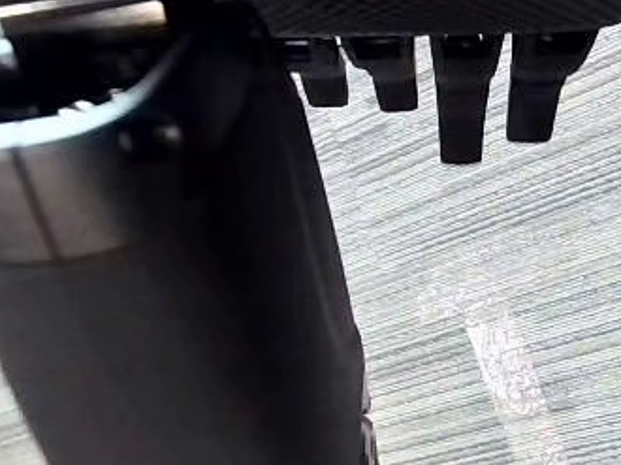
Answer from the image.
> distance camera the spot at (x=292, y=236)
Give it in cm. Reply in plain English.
The spot at (x=292, y=236) appears at a camera distance of 6.0cm.
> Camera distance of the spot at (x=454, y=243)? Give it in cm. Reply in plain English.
The distance between the lens and the spot at (x=454, y=243) is 56.1cm.
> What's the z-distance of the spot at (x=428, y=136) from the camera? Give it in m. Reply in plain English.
The estimated depth of the spot at (x=428, y=136) from the camera is 0.564m.
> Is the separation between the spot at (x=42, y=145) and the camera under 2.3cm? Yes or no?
No.
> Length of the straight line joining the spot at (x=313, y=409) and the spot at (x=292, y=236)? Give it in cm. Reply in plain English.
The spot at (x=292, y=236) lies at a distance from the spot at (x=313, y=409) of about 2.0cm.
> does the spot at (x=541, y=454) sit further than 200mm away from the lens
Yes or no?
Yes.
